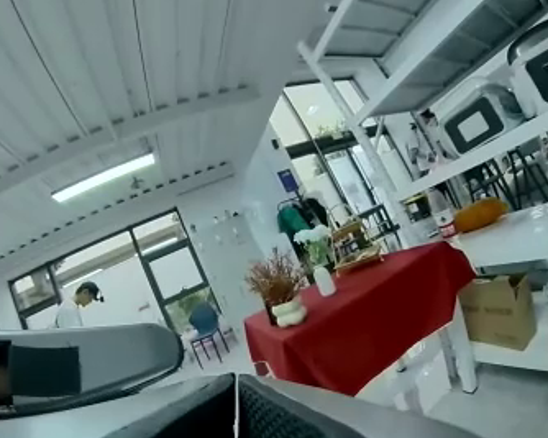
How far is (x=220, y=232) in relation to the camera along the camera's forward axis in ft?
12.258

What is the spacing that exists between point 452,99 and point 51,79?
2.457m

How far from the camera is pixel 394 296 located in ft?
2.587

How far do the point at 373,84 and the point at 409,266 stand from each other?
6870 mm

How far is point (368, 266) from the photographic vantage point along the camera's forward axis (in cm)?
115.0

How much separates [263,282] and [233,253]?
3038 millimetres

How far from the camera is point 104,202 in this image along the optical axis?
3.398 meters

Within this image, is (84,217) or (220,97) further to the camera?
(84,217)

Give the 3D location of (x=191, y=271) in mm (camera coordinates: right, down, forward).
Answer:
(-1391, 871, 3947)

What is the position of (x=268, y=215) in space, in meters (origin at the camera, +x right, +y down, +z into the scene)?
(-0.099, -0.061, 4.415)

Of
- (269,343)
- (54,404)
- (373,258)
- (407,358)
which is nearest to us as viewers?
(54,404)

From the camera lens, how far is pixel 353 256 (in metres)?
1.282

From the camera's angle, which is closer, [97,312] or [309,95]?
[97,312]

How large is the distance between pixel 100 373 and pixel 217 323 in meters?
3.450

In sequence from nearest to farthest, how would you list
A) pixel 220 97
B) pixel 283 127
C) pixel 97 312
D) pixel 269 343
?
pixel 269 343 < pixel 220 97 < pixel 97 312 < pixel 283 127

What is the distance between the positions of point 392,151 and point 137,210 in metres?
6.034

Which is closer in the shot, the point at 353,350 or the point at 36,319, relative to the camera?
the point at 353,350

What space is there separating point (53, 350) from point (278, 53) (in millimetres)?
2782

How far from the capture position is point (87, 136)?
2049mm

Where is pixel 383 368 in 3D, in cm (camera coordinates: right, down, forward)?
(36.6, 46.6, 69.0)

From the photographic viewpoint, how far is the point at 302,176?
205.33 inches

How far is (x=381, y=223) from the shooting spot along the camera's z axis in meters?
4.863

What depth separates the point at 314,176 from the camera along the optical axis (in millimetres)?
5308
